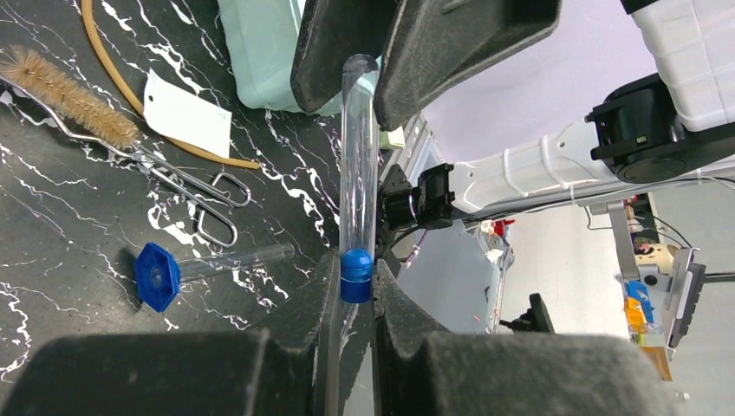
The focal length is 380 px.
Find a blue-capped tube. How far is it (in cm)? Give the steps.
Pixel: (360, 69)
Edge pixels: (356, 303), (361, 55)
Span in the image = √((361 − 356)² + (303 − 55)²) = 248 px
True span ≈ 8.0 cm
Depth = focal length × true span ÷ span in the image = 380 × 8.0 ÷ 248 = 12.3 cm
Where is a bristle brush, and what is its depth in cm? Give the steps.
Pixel: (26, 68)
Edge pixels: (59, 112), (78, 85)
Span in the image = √((78 − 59)² + (112 − 85)²) = 33 px
True span ≈ 2.4 cm
Depth = focal length × true span ÷ span in the image = 380 × 2.4 ÷ 33 = 27.6 cm
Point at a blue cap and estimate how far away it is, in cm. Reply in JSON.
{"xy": [157, 268], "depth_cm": 30.6}
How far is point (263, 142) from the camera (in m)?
0.460
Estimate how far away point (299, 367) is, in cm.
4.6
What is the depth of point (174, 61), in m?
0.385
